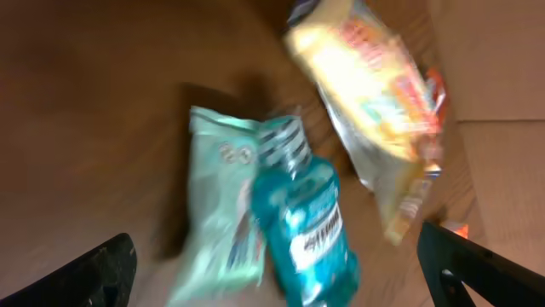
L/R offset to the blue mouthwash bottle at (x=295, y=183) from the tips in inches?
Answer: Right: 0.7 inches.
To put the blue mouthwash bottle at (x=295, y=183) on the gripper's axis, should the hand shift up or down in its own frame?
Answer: Down.
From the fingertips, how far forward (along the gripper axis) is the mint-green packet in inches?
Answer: 2.5 inches.
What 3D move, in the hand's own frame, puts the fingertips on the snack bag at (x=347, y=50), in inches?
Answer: Right: 1.8 inches, up: 2.3 inches, forward: 4.3 inches.
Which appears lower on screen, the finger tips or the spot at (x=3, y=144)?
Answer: The finger tips.
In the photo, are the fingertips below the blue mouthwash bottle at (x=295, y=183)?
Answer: Yes.
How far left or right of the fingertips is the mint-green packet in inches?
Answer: Left: 1.3 inches.
